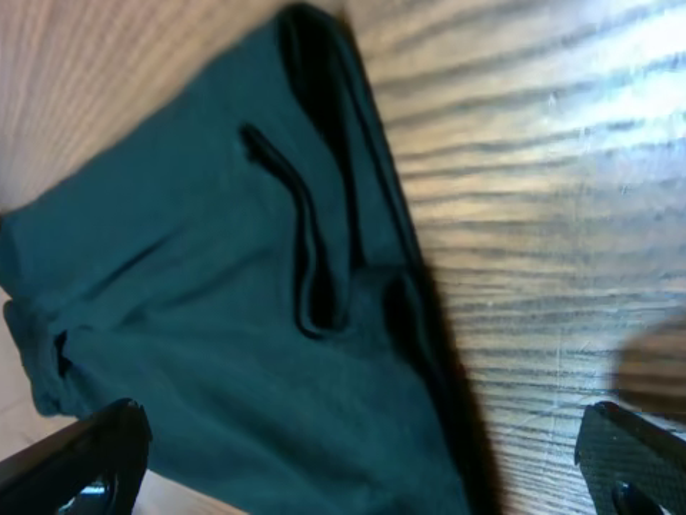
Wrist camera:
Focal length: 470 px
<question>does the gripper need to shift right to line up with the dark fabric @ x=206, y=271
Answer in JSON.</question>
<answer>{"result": false}</answer>
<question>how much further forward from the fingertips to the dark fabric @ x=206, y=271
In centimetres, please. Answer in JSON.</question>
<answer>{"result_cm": 11.1}</answer>
